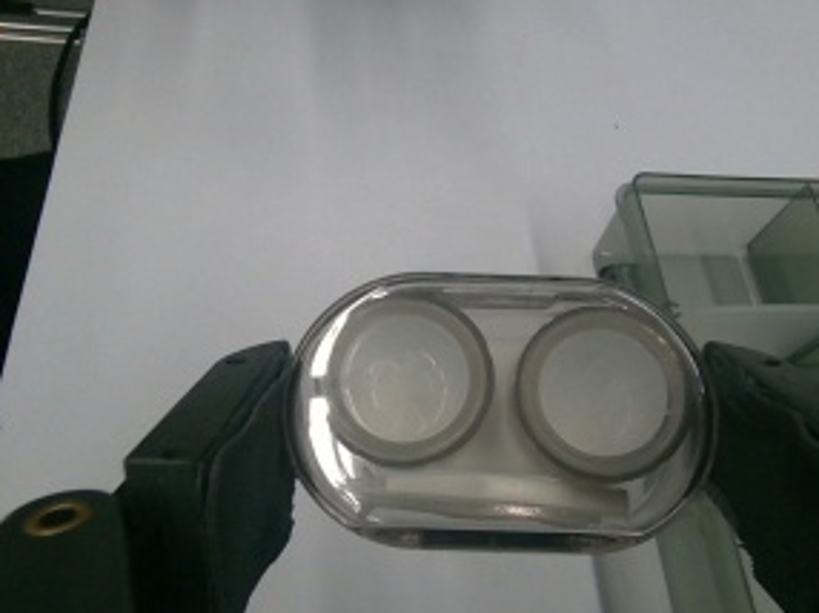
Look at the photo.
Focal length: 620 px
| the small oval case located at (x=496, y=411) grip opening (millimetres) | 35 |
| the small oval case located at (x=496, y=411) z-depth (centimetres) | 8 |
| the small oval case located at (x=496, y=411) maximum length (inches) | 2 |
